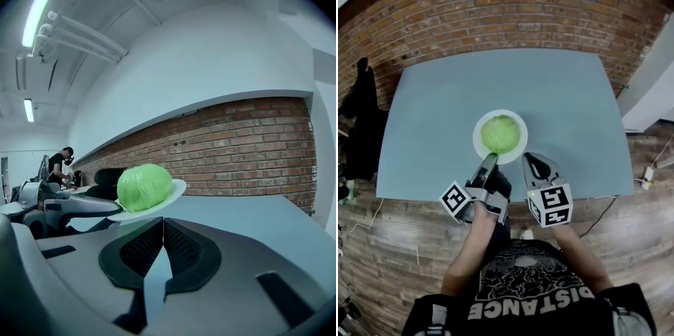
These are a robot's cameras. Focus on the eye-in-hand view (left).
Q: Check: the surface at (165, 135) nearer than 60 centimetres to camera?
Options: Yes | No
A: No
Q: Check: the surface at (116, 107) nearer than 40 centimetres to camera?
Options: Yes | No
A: No
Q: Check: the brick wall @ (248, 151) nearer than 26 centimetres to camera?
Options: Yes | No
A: No
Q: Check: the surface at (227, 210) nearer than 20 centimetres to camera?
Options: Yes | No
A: No
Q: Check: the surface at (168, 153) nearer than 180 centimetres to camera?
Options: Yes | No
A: Yes
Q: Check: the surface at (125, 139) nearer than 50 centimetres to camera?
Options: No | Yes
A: No
